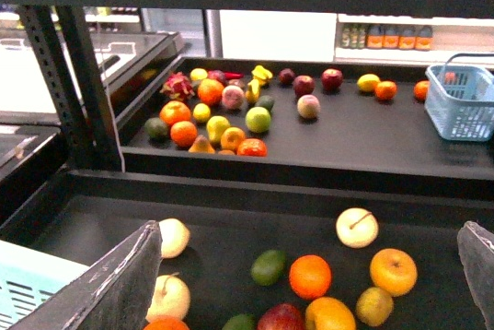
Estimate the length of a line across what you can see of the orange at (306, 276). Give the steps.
True size ~ 7.9 cm
Endpoints: (289, 276), (331, 276)
Size in pixels = 331 - 289 = 42 px
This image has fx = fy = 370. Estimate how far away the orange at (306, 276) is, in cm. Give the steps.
Distance from the camera = focal length * true size / size in pixels = 370 * 7.9 / 42 = 69.6 cm
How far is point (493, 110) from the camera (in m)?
1.152
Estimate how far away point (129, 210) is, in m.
0.905
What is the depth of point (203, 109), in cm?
129.5
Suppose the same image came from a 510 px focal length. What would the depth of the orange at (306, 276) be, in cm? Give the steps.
Distance from the camera = focal length * true size / size in pixels = 510 * 7.9 / 42 = 95.9 cm
